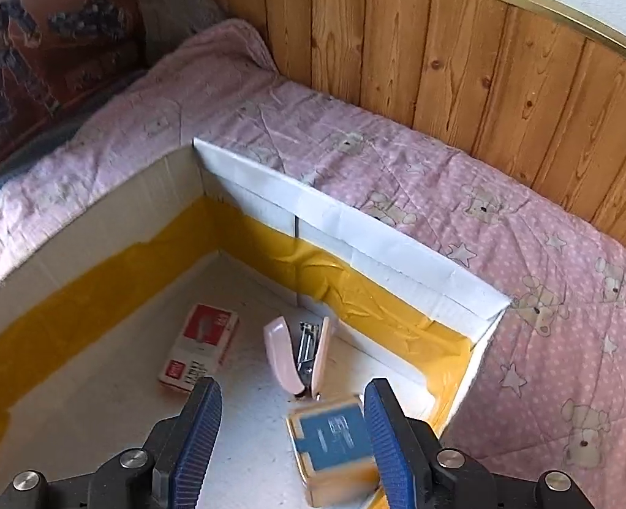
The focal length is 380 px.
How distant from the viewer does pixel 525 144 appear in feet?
1.289

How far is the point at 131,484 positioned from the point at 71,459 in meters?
0.220

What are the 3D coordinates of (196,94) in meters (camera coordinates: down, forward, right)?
(-0.250, 0.526, -0.174)

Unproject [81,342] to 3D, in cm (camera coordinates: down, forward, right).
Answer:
(6.1, 23.0, -16.7)

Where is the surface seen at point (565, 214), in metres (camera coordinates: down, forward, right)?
(-0.054, 0.376, 0.300)

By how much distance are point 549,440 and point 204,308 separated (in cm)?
28.9

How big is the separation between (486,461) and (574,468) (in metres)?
0.084

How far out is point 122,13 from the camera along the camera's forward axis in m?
0.550

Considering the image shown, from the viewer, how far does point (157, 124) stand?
1.604 feet

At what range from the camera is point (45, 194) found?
402mm

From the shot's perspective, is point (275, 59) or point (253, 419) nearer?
point (253, 419)

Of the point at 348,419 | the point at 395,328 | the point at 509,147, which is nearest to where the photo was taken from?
the point at 348,419

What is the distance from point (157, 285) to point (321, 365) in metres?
0.143

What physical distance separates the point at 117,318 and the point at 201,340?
69mm

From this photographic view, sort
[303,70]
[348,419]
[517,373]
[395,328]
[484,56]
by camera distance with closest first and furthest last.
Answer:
[348,419] < [395,328] < [517,373] < [484,56] < [303,70]

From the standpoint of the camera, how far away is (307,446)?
0.182 meters

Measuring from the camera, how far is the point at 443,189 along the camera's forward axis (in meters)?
0.402

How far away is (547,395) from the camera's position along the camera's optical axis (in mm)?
246

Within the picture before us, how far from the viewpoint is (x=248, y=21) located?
0.547 m

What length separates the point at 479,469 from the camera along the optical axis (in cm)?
7.0

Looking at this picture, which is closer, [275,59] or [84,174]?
[84,174]

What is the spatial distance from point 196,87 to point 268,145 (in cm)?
19.9

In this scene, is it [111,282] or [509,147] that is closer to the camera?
[111,282]
